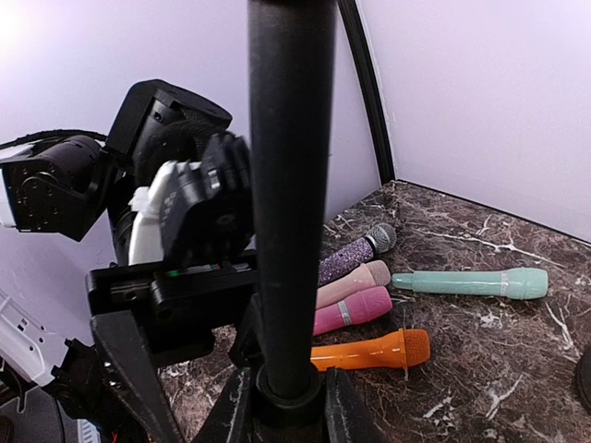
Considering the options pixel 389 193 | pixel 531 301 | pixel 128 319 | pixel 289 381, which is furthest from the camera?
pixel 389 193

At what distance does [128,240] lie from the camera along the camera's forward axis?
0.177 meters

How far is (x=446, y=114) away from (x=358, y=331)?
45.4 cm

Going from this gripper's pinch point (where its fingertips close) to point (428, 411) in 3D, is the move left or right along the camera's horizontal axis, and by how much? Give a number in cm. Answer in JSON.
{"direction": "right", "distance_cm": 15.7}

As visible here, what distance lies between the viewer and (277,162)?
1.82 inches

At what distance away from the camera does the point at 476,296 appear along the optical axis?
1.275 ft

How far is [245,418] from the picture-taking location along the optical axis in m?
0.070

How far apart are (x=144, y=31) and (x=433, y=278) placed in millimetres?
597

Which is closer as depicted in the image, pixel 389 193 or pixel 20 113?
pixel 20 113

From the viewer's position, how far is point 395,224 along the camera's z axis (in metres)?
0.596

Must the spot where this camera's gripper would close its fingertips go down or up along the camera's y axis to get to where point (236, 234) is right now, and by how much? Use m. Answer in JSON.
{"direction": "up", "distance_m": 0.047}

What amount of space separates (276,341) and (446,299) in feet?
1.373

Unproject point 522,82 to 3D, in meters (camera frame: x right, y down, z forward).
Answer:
(0.386, -0.230, 0.385)

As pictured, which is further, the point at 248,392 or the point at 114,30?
the point at 114,30

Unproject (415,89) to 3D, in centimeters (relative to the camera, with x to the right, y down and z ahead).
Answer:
(27.1, -28.0, 59.3)

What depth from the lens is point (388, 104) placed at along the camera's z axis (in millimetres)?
683

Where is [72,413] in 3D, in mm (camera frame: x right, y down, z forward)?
(-279, 248, 294)

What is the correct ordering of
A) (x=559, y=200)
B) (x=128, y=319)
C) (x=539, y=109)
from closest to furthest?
(x=128, y=319), (x=539, y=109), (x=559, y=200)

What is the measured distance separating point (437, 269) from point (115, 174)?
0.459m

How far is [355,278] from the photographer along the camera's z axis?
17.78 inches

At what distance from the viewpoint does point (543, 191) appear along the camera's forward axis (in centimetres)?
43.9

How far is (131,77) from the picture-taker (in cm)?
44.2

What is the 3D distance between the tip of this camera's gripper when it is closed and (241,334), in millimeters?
84

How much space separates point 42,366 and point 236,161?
1.221ft

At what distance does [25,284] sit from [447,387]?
26.68 inches

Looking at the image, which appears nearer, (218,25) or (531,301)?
(531,301)

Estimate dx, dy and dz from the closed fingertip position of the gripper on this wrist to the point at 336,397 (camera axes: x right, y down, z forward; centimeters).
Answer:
(1.3, -0.6, -1.9)
